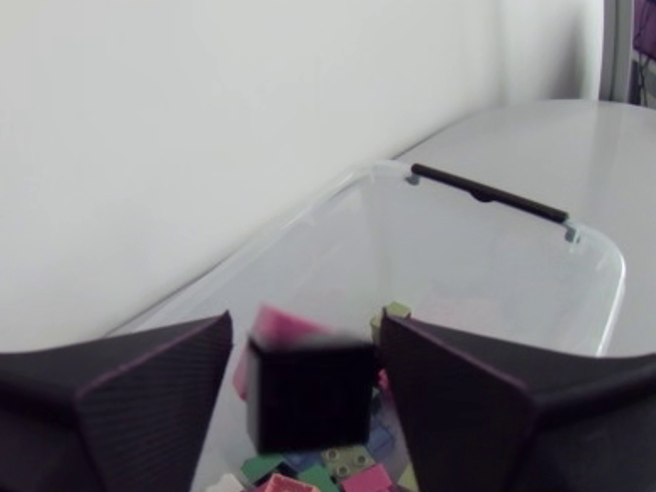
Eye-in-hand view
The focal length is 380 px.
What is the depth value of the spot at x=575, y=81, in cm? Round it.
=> roughly 103 cm
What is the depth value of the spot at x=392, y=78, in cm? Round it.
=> roughly 54 cm
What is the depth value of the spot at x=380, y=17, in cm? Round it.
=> roughly 47 cm
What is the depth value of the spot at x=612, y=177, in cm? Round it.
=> roughly 46 cm
